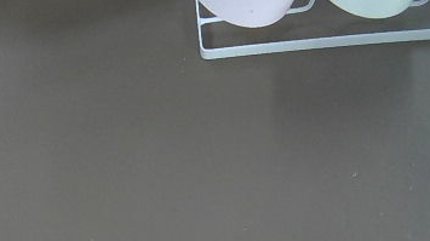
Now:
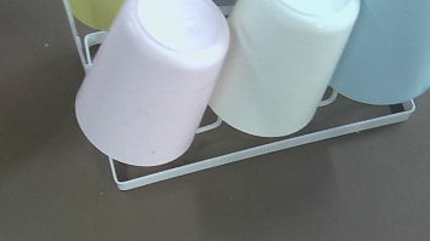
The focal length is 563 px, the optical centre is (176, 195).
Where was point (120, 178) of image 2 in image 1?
[205, 46]
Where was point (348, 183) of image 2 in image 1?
[423, 87]
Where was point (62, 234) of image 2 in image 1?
[141, 90]
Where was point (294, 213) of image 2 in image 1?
[365, 107]
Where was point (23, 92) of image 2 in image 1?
out of view
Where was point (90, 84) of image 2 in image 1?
out of view
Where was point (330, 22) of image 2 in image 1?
out of view
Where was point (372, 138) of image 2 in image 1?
out of view
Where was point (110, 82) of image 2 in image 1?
out of view
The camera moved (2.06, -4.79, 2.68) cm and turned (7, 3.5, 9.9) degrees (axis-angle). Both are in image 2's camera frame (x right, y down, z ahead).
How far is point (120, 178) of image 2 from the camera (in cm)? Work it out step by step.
In image 1: (205, 46)
Lens distortion: small
Without the rotation = (205, 46) rotated by (-7, -3.5, -9.9) degrees = (151, 118)
Parallax in y = 118 − 178 = -60 px
Pixels from centre = 118 − 195 = -77 px
Depth = (focal length × move down − pixels from centre × move ahead) / parallax = (563 × (-4.79) − (-77) × 2.68) / (-60) = (-2696.77 − (-206.36)) / (-60) = -2490.41 / (-60) = 41.5 cm
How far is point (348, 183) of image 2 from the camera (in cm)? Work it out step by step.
In image 1: (423, 87)
Lens distortion: small
Without the rotation = (423, 87) rotated by (-7, -3.5, -9.9) degrees = (363, 122)
Parallax in y = 122 − 183 = -61 px
Pixels from centre = 122 − 195 = -73 px
Depth = (focal length × move down − pixels from centre × move ahead) / parallax = (563 × (-4.79) − (-73) × 2.68) / (-61) = (-2696.77 − (-195.64)) / (-61) = -2501.13 / (-61) = 41.0 cm
